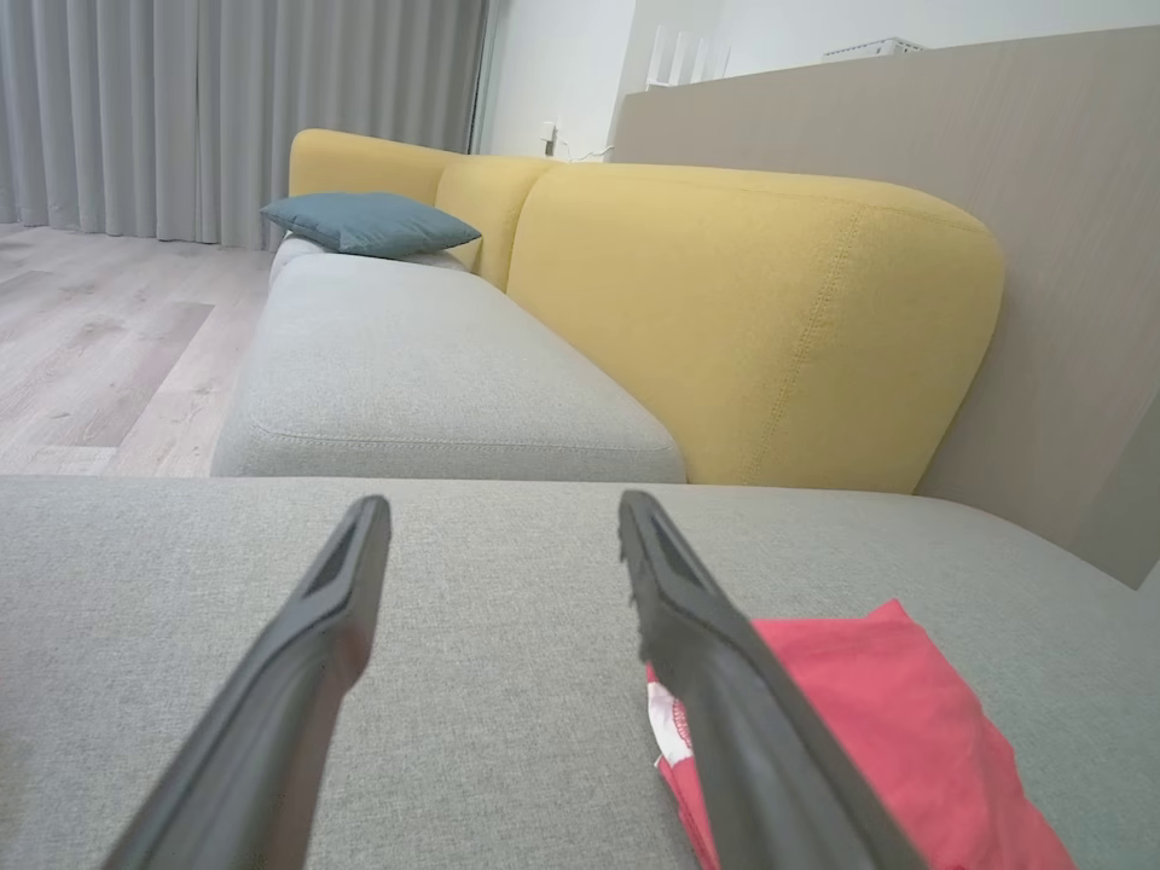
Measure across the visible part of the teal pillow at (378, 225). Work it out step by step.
True size ≈ 55.4 cm
Opposite edges: (279, 225), (469, 225)
Size in the image = 469 − 279 = 190 px
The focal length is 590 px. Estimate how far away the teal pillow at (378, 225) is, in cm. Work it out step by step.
Distance = focal length × true size / size in the image = 590 × 55.4 / 190 = 172.0 cm
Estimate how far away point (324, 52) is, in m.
3.08
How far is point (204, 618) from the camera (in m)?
0.29
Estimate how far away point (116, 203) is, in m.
3.10
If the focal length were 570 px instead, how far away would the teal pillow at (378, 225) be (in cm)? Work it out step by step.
Distance = focal length × true size / size in the image = 570 × 55.4 / 190 = 166.2 cm
